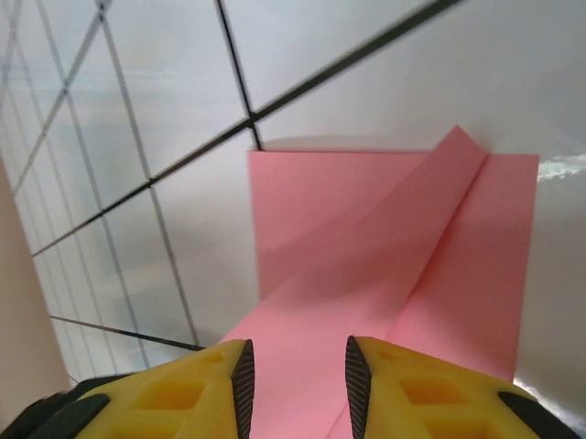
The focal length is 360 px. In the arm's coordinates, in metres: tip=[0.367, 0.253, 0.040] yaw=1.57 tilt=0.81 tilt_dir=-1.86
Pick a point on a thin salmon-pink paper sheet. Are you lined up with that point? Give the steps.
Thin salmon-pink paper sheet: pixel (361, 232)
Spot straight below the gripper: (369, 313)
Error right in the picture ≈ -0.004 m
Error up in the picture ≈ 0.026 m
Picture right, in the arm's axes = (cos(yaw), sin(yaw)) = (cos(1.57), sin(1.57)) = (0.001, 1.000)
Picture up, in the arm's axes = (-sin(yaw), cos(yaw)) = (-1.000, 0.001)
Move = error right × picture right + error up × picture up = -0.004 × (0.001, 1.000) + 0.026 × (-1.000, 0.001) = (-0.026, -0.004) m
Goal = tip + move = (0.367, 0.253) + (-0.026, -0.004) = (0.341, 0.249) m
Length of the move = √((-0.026)² + (-0.004)²) = 0.026 m
Lined up (within 0.02 m)? 0.026 ≥ 0.02, so no
